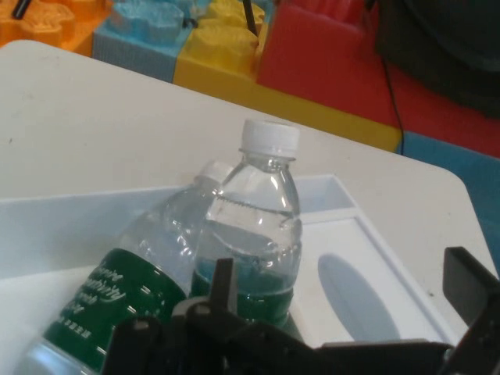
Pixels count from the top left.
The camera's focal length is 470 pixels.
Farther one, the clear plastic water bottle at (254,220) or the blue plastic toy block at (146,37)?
the blue plastic toy block
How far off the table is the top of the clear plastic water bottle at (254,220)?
17.5 centimetres
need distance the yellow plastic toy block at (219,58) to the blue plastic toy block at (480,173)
55.2 centimetres
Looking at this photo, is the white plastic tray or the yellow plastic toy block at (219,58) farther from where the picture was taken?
the yellow plastic toy block
